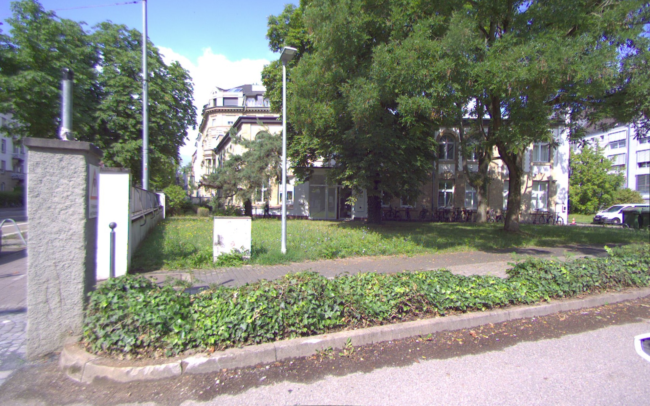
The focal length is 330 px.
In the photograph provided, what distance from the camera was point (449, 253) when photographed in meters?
8.93

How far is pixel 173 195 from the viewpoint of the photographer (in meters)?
26.6

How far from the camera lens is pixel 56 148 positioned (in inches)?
533

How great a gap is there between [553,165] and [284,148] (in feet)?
69.1

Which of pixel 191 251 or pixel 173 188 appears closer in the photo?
pixel 191 251

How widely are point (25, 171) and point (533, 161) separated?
79.6 m

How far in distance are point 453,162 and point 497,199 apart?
440 centimetres

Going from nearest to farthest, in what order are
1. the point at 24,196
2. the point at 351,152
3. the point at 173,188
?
the point at 351,152
the point at 173,188
the point at 24,196

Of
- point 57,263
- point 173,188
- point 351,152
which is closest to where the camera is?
point 57,263

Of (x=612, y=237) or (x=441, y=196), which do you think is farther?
(x=441, y=196)

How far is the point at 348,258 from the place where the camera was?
26.6ft

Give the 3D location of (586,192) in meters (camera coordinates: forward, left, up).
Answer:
(37.08, -28.85, 1.43)

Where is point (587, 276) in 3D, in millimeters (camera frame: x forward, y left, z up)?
(5361, -4179, -1104)

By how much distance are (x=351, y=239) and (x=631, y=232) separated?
15092 millimetres

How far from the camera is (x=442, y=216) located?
2483 cm

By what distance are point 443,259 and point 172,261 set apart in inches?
237

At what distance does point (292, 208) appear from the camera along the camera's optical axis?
25.4 m

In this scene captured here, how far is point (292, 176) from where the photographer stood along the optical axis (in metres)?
23.2

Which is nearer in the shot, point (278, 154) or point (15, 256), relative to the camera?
point (15, 256)

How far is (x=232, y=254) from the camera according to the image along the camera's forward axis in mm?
7587

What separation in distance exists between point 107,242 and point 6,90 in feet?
46.1

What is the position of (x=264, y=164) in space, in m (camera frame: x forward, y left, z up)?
(19.56, 3.67, 2.32)

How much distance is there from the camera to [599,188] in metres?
37.0
